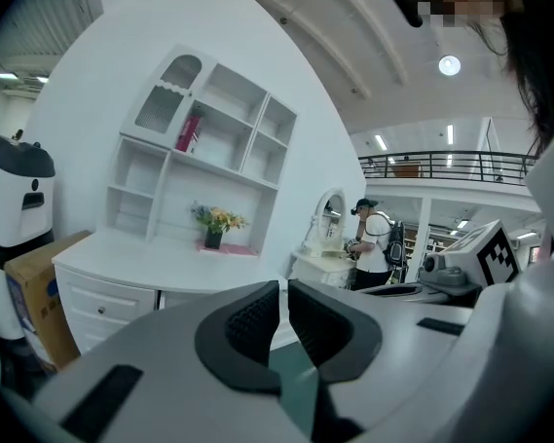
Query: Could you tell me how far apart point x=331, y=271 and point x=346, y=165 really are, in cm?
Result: 149.1
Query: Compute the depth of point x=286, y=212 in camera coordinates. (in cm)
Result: 140.8
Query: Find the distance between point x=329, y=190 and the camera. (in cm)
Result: 171.1
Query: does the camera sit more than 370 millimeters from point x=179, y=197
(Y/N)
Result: Y
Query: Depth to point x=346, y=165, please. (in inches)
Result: 73.9
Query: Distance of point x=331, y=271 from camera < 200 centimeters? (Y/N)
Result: Y
